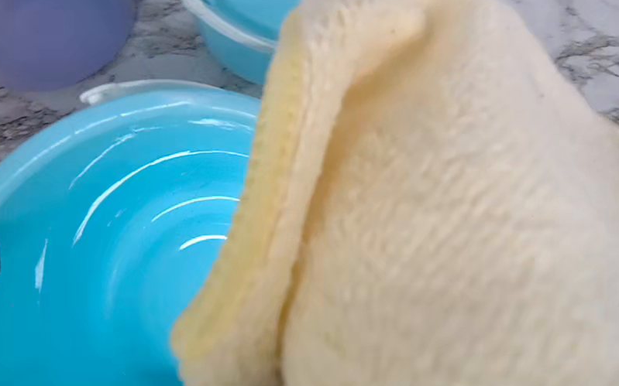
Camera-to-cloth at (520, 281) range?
about 0.069m

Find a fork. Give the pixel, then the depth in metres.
fork not found

